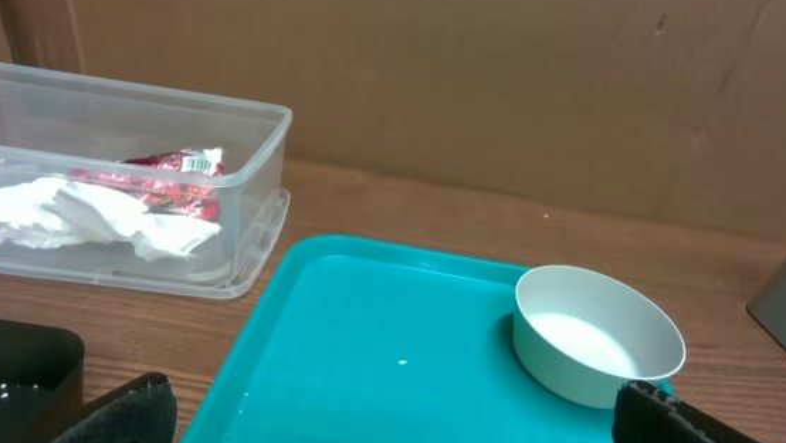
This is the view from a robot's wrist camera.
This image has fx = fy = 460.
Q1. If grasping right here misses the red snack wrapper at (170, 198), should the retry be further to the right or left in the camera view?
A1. left

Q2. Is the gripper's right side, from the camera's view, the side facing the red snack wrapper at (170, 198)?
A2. no

